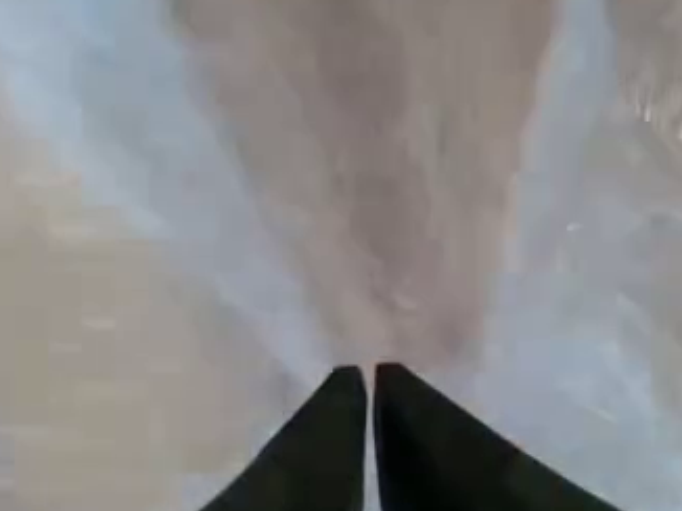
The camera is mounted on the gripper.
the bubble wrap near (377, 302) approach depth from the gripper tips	5.7 cm
